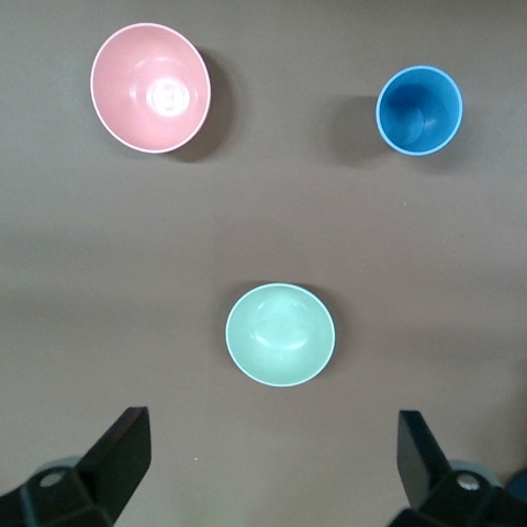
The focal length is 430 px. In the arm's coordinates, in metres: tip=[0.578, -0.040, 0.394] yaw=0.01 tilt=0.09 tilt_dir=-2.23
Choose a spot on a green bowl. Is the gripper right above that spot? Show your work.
Green bowl: pixel (279, 329)
Spot straight below the gripper: (311, 253)
Gap right in the image ≈ -0.045 m
Gap up in the image ≈ -0.104 m
Image right, in the arm's axes = (cos(yaw), sin(yaw)) = (cos(0.01), sin(0.01)) = (1.000, 0.010)
Image up, in the arm's axes = (-sin(yaw), cos(yaw)) = (-0.010, 1.000)
Move = gap right × image right + gap up × image up = -0.045 × (1.000, 0.010) + (-0.104) × (-0.010, 1.000) = (-0.044, -0.104) m
New position = tip + move = (0.578, -0.040) + (-0.044, -0.104) = (0.534, -0.144) m
Distance to move = √((-0.044)² + (-0.104)²) = 0.113 m
Lined up (within 0.02 m)? 0.113 ≥ 0.02, so no
